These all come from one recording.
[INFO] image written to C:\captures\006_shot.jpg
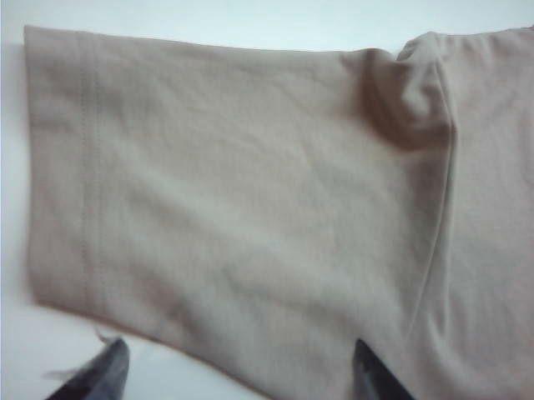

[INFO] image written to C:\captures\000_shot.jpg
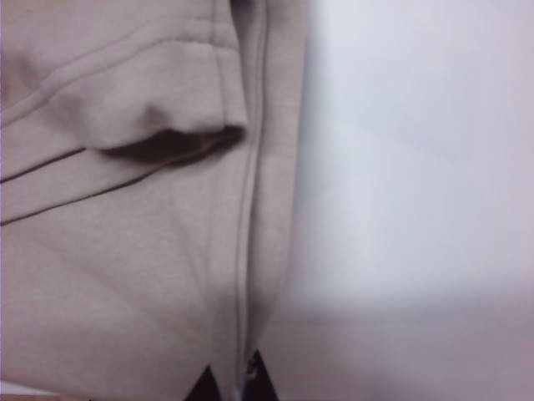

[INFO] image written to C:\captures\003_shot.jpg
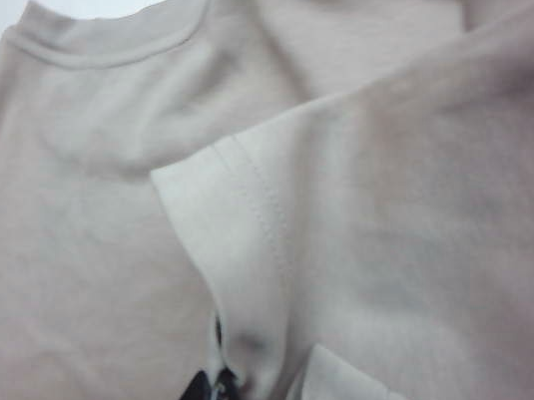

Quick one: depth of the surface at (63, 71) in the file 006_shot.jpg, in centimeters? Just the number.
16.8
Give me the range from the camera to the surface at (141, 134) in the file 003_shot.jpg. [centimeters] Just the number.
20.5
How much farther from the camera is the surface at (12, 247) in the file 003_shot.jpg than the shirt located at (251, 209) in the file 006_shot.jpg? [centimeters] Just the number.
6.4
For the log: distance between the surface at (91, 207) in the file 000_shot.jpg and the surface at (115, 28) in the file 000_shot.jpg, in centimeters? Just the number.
7.2
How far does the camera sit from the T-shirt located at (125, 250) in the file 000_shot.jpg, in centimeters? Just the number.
15.5
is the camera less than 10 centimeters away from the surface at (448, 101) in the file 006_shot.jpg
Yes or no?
no
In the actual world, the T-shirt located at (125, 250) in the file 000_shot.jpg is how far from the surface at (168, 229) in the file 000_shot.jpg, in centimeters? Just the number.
2.2
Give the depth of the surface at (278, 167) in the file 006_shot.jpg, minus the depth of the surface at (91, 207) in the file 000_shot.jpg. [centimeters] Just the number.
4.2
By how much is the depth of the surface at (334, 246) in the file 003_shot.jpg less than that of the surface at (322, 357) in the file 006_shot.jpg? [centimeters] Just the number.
4.0
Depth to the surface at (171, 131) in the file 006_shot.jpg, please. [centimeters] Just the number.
18.2
